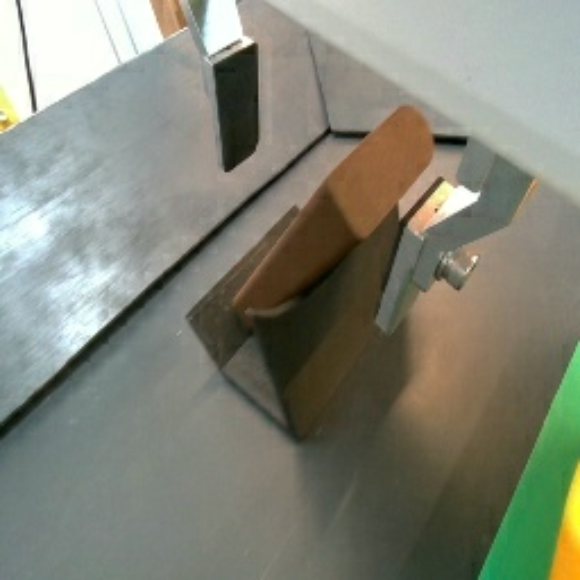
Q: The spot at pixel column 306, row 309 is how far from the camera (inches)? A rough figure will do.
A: 7 inches.
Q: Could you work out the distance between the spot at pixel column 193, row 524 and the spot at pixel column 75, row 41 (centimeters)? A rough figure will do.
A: 50 centimeters.
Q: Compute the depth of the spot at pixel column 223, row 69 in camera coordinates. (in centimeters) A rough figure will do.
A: 14 centimeters.
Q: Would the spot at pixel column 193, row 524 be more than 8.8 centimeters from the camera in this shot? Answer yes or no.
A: Yes.
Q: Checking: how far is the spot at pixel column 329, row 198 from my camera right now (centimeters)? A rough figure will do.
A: 13 centimeters.
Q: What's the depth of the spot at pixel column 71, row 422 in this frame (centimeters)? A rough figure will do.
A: 28 centimeters.
